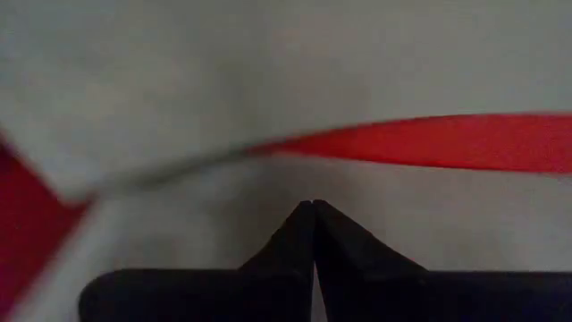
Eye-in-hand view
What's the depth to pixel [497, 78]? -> 141 mm.
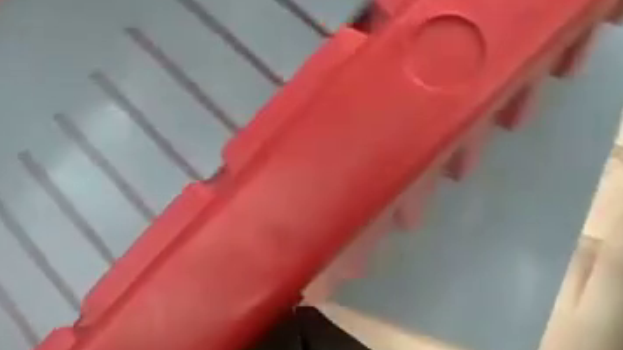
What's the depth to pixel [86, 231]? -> 236 mm.
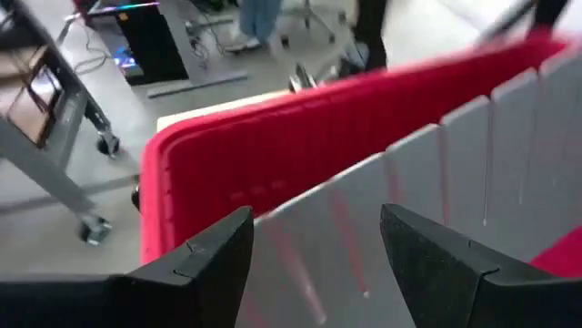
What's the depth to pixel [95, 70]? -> 2276 mm.
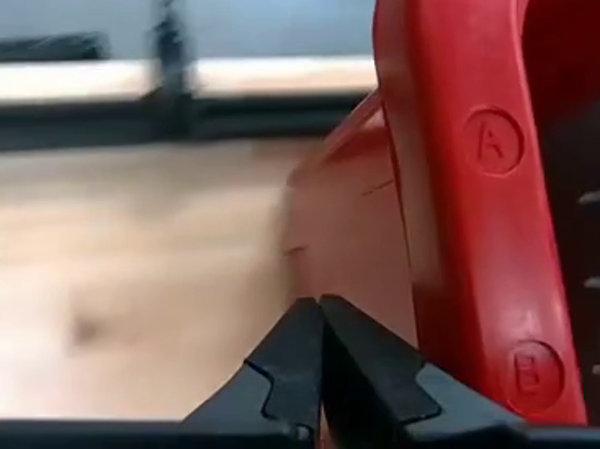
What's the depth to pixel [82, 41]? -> 256 mm.
